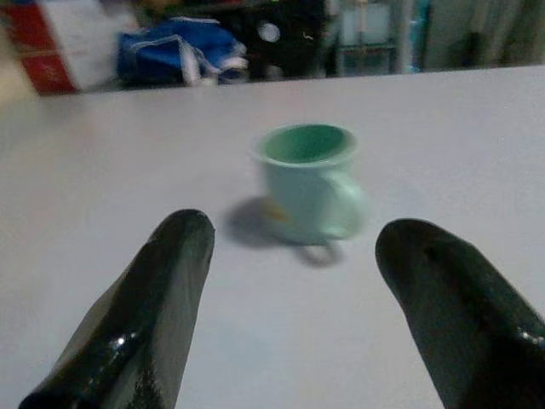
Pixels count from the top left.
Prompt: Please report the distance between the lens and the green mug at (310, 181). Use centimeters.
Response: 25.1

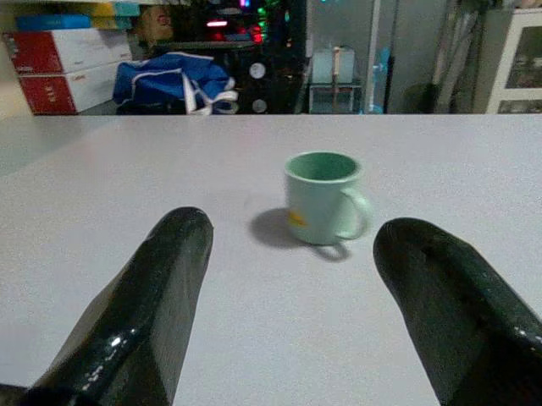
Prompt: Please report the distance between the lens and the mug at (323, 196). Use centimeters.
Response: 33.2

